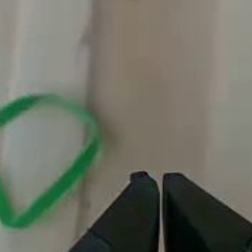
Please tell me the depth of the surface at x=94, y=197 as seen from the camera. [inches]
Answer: 7.3 inches
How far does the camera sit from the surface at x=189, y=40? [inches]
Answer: 7.0 inches
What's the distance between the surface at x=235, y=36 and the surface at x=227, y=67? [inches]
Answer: 0.5 inches
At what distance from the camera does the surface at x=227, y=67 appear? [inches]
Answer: 6.8 inches
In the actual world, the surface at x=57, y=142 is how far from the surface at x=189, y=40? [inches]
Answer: 2.7 inches
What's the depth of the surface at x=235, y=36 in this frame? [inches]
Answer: 6.8 inches
